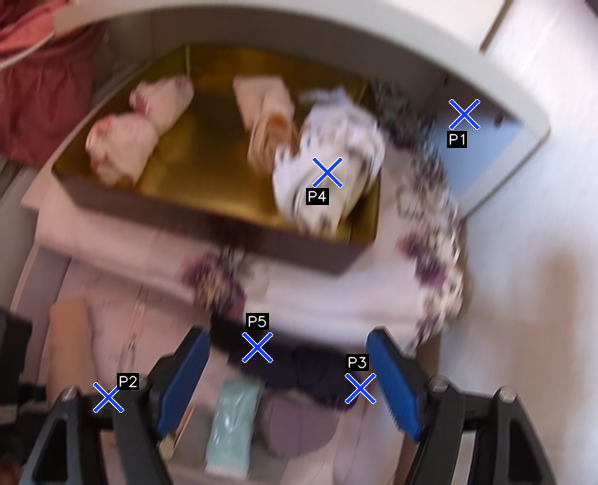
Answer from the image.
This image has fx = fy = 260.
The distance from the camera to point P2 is 56 mm.
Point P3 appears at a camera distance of 246 mm.
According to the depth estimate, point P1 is 279 mm from the camera.
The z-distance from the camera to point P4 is 177 mm.
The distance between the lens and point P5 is 241 mm.
